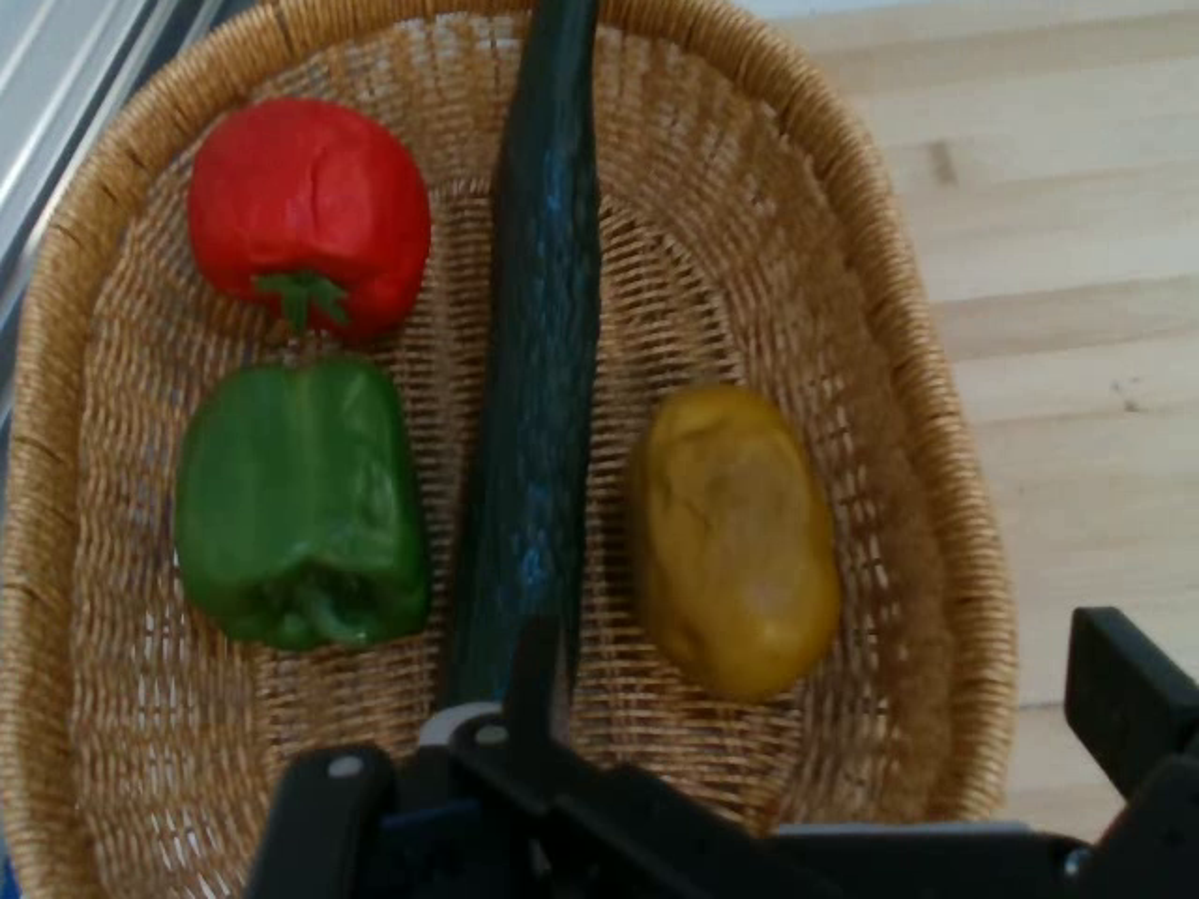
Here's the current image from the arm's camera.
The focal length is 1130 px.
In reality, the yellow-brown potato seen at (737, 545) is 5.8 centimeters wide.
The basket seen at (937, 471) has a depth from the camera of 30.8 centimeters.
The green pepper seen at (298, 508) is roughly 6.5 centimeters across.
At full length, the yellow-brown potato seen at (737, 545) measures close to 9.1 centimeters.
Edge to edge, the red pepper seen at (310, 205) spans 7.8 centimeters.
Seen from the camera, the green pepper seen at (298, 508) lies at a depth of 31.4 centimeters.
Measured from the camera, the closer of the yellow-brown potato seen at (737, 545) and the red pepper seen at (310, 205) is the yellow-brown potato.
